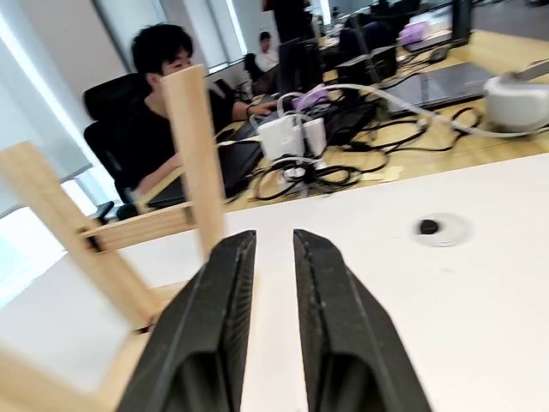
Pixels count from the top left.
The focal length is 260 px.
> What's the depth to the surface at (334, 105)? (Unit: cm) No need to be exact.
roughly 77 cm
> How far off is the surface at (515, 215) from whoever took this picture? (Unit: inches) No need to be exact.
roughly 11 in
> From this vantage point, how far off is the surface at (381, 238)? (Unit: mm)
roughly 317 mm
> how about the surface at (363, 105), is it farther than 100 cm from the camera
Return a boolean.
false
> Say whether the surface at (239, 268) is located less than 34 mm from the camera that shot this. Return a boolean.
false
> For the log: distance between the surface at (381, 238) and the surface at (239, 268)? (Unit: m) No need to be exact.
roughly 0.28 m
